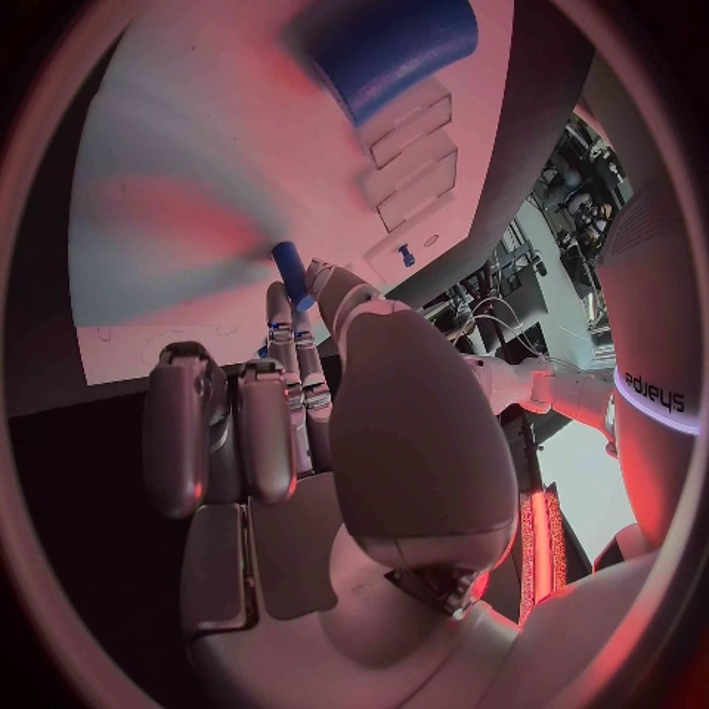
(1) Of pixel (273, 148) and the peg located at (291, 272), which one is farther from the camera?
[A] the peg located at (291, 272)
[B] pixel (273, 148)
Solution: A
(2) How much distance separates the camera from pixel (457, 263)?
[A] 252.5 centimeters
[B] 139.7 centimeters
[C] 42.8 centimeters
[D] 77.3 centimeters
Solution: C
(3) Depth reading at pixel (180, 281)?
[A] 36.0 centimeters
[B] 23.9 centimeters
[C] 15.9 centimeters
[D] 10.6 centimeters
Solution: D
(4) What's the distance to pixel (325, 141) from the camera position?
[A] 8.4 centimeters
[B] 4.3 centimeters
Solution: A
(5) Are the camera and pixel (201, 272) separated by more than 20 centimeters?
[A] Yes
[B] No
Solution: B
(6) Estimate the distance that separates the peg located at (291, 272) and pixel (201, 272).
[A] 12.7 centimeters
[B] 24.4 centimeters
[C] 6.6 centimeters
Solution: C
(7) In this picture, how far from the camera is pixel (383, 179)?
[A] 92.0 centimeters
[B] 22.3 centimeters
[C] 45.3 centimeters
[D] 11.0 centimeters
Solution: D
